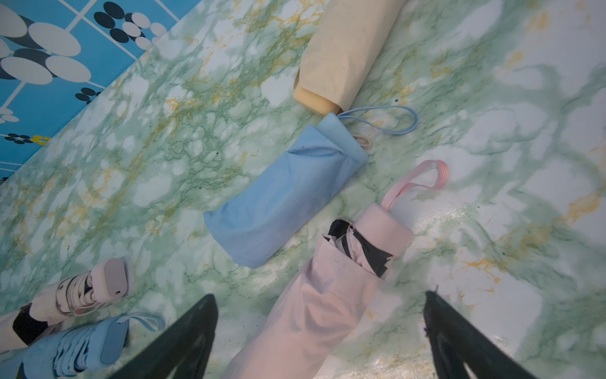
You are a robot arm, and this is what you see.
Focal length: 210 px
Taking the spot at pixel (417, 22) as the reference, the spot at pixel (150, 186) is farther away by 95mm.
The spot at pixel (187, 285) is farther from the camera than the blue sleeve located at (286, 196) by 75mm.
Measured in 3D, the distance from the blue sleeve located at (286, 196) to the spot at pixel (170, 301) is 218mm.
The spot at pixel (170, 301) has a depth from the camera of 265mm.
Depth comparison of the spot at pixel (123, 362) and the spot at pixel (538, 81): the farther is the spot at pixel (123, 362).
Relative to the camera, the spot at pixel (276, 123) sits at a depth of 253mm.
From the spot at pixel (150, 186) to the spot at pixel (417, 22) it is 390mm.
